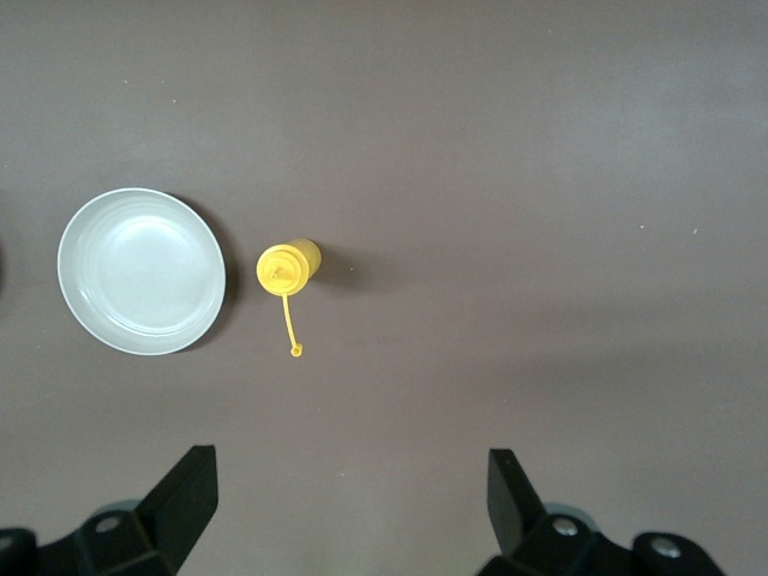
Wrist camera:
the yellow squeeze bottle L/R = left
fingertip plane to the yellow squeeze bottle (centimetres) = 26
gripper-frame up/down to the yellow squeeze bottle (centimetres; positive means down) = -5
